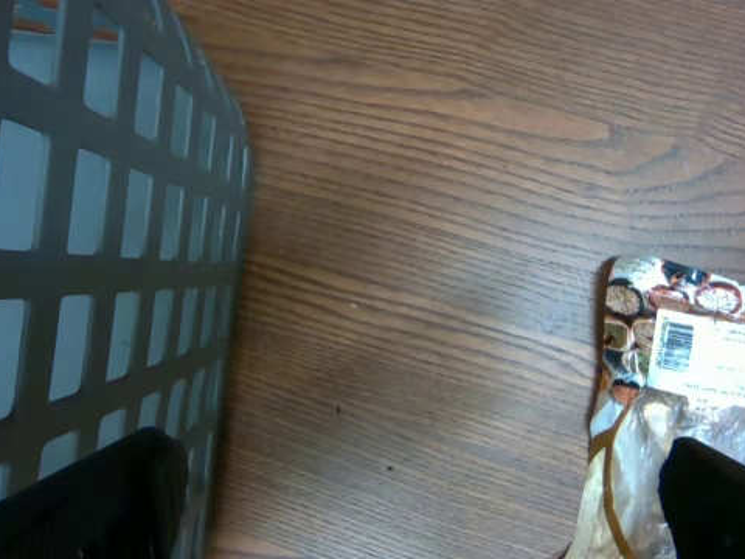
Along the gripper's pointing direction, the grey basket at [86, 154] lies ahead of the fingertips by six centimetres.
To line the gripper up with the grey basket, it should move nine centimetres to the left and four centimetres up.
